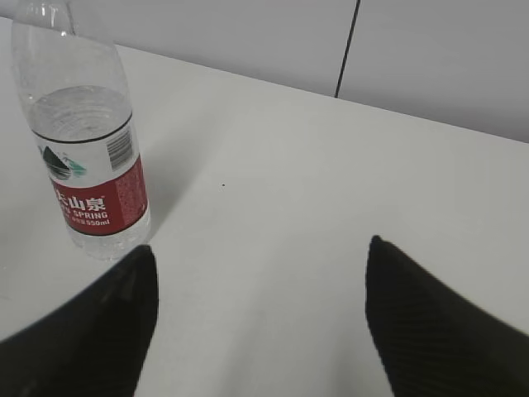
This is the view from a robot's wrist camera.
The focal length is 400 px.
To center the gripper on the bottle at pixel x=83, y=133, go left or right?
Easy: left.
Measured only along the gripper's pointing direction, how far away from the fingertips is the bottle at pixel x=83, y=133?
The bottle at pixel x=83, y=133: 14 centimeters.
